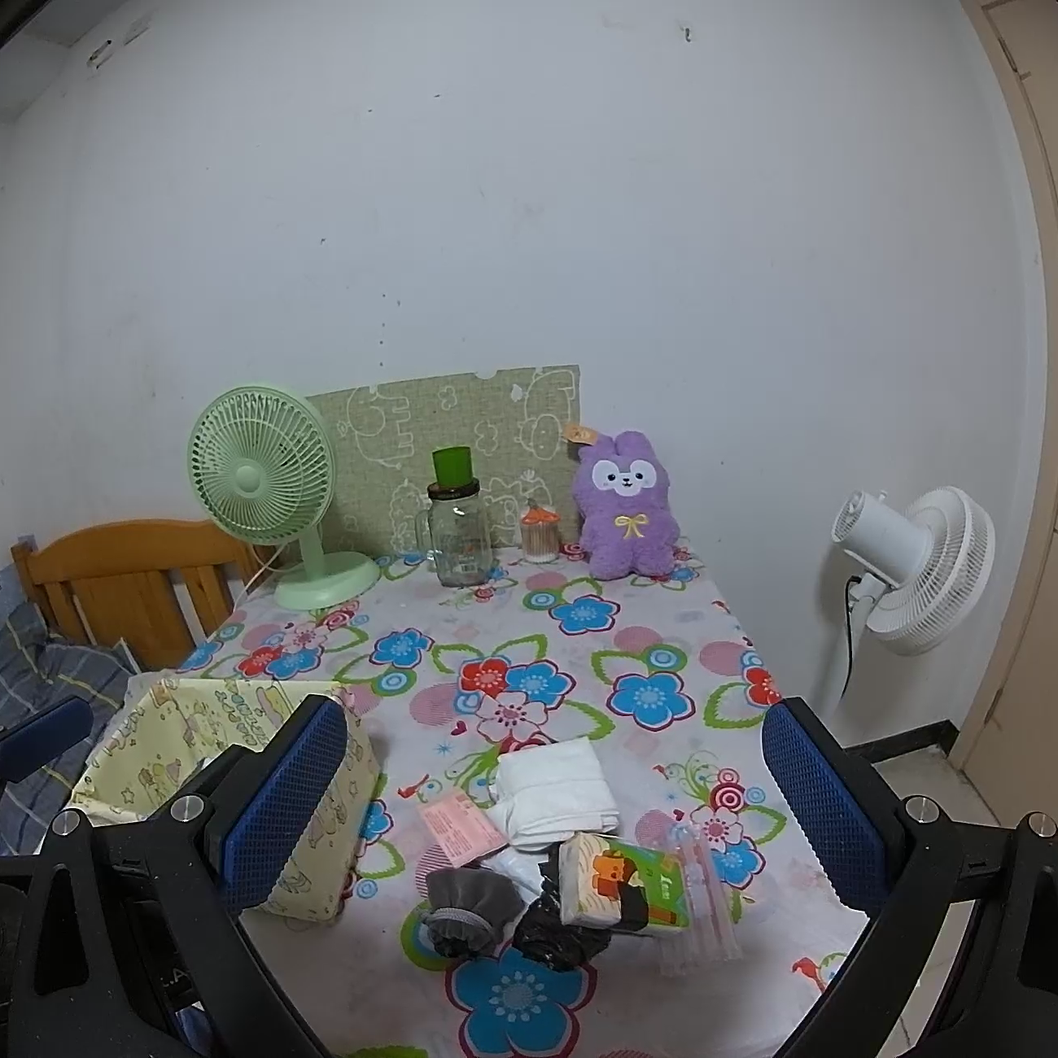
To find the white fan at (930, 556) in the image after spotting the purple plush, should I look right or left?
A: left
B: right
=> B
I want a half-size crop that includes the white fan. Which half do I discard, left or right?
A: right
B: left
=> B
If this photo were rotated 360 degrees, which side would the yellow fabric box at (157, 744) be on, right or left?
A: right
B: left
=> B
